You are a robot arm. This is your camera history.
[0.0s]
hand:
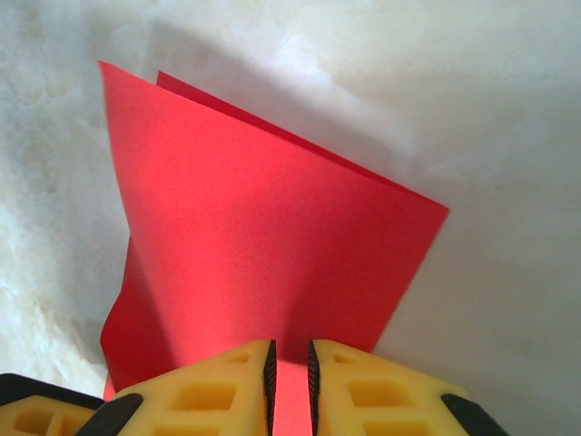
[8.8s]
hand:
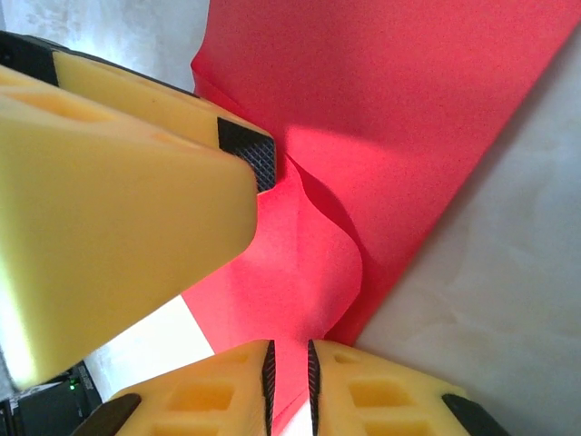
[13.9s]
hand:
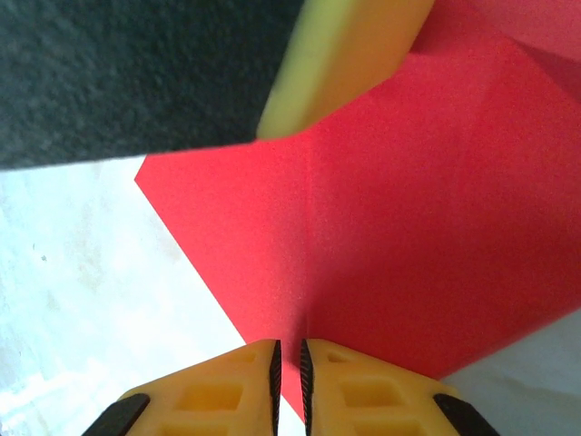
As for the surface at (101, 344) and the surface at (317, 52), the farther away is the surface at (101, 344).
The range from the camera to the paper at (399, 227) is 7.4 centimetres.
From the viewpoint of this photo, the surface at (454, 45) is 6.3 centimetres away.
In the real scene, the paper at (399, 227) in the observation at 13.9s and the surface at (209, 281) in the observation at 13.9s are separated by 6.2 centimetres, point to point.
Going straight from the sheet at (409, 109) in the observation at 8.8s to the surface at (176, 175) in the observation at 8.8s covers 4.5 centimetres.
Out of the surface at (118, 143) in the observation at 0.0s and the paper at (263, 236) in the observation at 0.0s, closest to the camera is the paper at (263, 236) in the observation at 0.0s.
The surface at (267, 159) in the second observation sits 9.5 centimetres from the camera.
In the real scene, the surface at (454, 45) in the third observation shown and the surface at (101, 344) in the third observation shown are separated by 16.6 centimetres, point to point.
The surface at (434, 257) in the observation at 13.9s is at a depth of 7.1 centimetres.
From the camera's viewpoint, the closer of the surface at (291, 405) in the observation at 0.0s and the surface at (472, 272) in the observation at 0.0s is the surface at (472, 272) in the observation at 0.0s.
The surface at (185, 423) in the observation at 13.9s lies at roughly 5.7 centimetres from the camera.
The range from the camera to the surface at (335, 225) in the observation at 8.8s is 8.7 centimetres.
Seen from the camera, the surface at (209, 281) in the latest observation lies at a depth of 11.0 centimetres.
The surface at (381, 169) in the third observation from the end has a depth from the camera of 8.1 centimetres.
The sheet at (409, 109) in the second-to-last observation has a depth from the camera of 6.8 centimetres.
